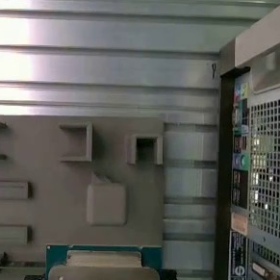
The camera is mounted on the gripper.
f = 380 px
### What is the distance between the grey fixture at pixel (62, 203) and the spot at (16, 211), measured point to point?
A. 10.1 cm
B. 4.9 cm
B

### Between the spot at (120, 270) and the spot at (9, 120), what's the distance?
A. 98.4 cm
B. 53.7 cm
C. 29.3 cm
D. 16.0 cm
C

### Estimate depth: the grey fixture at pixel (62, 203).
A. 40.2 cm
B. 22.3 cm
A

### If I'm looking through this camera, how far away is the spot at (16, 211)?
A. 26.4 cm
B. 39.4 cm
B

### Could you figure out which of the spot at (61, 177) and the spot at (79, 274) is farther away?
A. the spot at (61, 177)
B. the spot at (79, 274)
A

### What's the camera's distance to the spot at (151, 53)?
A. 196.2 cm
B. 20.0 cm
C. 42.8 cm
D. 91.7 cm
C

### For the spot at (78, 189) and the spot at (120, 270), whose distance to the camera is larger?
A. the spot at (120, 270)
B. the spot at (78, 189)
B

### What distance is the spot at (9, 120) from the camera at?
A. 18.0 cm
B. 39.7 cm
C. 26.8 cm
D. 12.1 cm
B

